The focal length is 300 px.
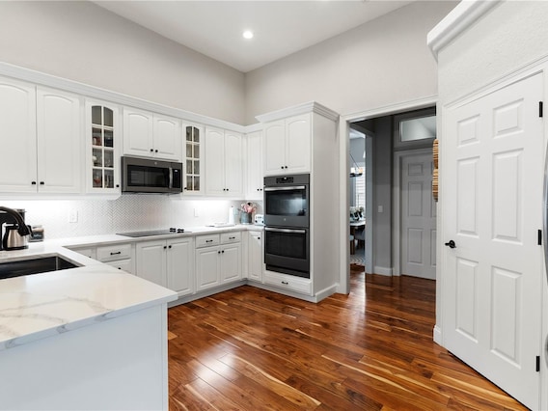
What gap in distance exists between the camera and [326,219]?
393 centimetres

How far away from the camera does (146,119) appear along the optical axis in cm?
348

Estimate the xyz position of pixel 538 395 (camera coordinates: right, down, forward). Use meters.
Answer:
(1.55, 1.11, 1.79)

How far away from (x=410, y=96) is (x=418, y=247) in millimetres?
2504

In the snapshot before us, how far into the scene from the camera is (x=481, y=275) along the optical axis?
7.18ft

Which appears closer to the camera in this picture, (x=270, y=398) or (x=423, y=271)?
(x=270, y=398)

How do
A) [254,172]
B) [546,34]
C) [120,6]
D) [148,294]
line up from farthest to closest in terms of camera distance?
[254,172] → [120,6] → [546,34] → [148,294]

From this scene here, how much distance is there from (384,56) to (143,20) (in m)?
2.97

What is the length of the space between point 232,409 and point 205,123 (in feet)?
11.1

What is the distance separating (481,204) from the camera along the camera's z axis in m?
2.19

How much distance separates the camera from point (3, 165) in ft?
8.32

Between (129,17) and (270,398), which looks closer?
(270,398)

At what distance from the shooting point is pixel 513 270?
6.40 feet

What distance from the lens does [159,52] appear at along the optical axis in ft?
13.1

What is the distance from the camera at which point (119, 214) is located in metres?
3.57

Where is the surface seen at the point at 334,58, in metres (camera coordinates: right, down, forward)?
(0.81, -1.99, 4.08)

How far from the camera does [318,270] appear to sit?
3.77 meters

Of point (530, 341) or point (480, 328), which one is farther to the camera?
point (480, 328)

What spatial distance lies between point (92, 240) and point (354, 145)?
7543 mm

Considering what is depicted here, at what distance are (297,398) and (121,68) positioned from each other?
153 inches

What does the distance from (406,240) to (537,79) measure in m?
3.52

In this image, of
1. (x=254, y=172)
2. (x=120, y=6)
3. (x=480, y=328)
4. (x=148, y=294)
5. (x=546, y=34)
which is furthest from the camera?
(x=254, y=172)

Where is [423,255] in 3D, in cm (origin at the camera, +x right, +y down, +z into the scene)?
(236, 79, 482)
